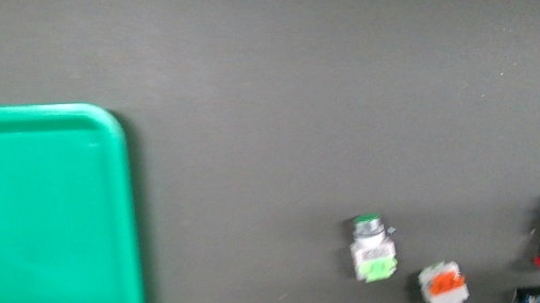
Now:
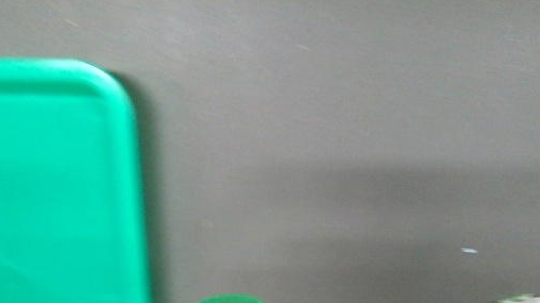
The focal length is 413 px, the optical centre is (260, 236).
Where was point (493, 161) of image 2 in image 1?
[400, 158]
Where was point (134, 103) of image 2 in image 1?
[125, 132]
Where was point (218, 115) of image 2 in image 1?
[188, 138]
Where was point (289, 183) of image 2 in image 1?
[247, 186]
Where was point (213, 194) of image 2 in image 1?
[188, 199]
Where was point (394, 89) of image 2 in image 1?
[319, 110]
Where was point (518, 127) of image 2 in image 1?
[414, 132]
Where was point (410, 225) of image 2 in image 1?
[344, 213]
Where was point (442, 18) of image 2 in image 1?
[347, 58]
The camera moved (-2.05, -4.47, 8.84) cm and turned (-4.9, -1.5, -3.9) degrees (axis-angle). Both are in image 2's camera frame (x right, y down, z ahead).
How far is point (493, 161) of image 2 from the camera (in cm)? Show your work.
Match in image 1: (400, 158)
Lens distortion: small
With the camera's turn undone = (400, 158) rotated by (4.9, 1.5, 3.9) degrees = (421, 130)
Parallax in x = 421 − 493 = -72 px
Pixels from centre = 421 − 260 = 161 px
Depth = (focal length × move right − pixels from centre × move ahead) / parallax = (413 × (-2.05) − 161 × 8.84) / (-72) = (-846.65 − 1423.24) / (-72) = -2269.89 / (-72) = 31.5 cm
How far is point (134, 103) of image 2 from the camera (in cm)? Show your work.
Match in image 1: (125, 132)
Lens distortion: small
With the camera's turn undone = (125, 132) rotated by (4.9, 1.5, 3.9) degrees = (142, 86)
Parallax in y = 86 − 103 = -17 px
Pixels from centre = 86 − 236 = -150 px
Depth = (focal length × move down − pixels from centre × move ahead) / parallax = (413 × (-4.47) − (-150) × 8.84) / (-17) = (-1846.11 − (-1326)) / (-17) = -520.11 / (-17) = 30.6 cm
